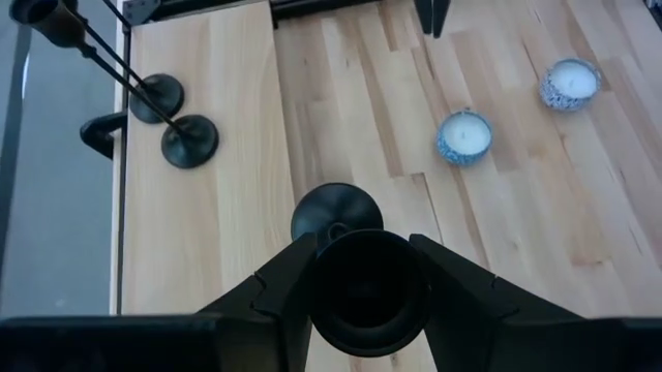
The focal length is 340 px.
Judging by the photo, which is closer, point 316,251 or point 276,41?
point 316,251

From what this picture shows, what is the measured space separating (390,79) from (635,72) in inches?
12.53

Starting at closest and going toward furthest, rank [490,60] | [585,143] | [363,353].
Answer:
[363,353] → [585,143] → [490,60]

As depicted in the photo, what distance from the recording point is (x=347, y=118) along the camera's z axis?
446 mm

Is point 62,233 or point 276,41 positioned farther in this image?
point 62,233

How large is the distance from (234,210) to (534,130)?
381mm

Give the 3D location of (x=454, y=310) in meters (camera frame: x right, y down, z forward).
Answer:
(0.027, 0.027, 0.074)

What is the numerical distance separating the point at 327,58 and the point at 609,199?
0.398 meters

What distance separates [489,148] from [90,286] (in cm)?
146.5

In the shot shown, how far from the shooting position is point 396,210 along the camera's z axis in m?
0.405

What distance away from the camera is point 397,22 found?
48.7cm

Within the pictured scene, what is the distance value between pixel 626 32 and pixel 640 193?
23.2cm

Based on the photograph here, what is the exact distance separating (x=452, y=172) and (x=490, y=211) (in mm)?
64

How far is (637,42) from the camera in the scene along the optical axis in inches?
17.59

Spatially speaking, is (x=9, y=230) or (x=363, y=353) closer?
(x=363, y=353)

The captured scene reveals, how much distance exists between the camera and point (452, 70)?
457mm

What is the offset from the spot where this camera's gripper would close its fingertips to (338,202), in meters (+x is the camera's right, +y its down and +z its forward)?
(-0.007, -0.010, 0.125)

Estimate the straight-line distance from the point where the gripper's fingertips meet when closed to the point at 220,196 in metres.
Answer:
0.304

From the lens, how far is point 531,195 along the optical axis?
0.397 m

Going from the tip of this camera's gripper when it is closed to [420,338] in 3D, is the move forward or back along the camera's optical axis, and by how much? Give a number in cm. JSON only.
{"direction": "forward", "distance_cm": 25.0}

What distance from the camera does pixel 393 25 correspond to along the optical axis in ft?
1.595

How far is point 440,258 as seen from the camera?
85 millimetres

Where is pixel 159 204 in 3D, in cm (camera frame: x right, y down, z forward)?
(-20.0, 1.7, 38.2)

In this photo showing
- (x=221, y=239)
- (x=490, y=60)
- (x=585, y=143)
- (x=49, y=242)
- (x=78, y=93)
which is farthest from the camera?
(x=78, y=93)

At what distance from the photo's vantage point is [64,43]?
0.226 meters

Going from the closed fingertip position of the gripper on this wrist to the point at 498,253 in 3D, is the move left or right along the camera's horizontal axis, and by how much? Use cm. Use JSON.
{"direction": "right", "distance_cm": 17.7}

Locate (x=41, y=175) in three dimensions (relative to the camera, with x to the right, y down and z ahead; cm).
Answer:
(-125.4, -6.0, 142.2)
